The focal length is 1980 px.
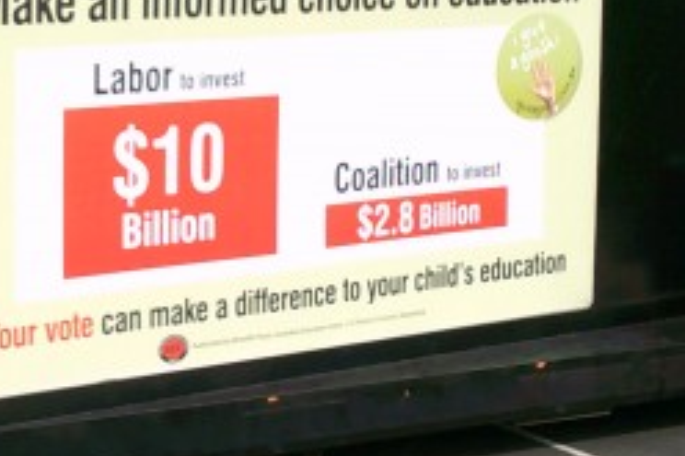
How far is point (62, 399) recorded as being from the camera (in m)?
11.2

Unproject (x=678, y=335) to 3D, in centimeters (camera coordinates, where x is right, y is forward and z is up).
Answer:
(230, 1357, -74)

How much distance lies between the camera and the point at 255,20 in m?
11.6

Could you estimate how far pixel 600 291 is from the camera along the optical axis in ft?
44.0

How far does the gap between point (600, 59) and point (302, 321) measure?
9.34 feet

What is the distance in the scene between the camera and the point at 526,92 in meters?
12.9

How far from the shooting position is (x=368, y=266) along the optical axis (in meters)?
12.3

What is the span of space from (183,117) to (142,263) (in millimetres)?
874

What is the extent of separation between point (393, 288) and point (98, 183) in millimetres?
2197

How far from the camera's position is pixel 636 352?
43.4 ft

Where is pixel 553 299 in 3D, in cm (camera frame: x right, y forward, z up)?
(140, 1315, -48)

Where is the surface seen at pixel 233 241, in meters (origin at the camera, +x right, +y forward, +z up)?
(-0.64, 11.71, -0.08)

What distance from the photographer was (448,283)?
41.5 feet

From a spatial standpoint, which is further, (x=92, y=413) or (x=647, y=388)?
(x=647, y=388)

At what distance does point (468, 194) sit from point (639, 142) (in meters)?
1.51

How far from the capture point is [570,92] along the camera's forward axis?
515 inches

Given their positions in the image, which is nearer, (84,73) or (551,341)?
(84,73)

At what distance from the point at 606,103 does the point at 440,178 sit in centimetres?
147

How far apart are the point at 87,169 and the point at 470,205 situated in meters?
2.77

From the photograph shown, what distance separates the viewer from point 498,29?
1267 cm
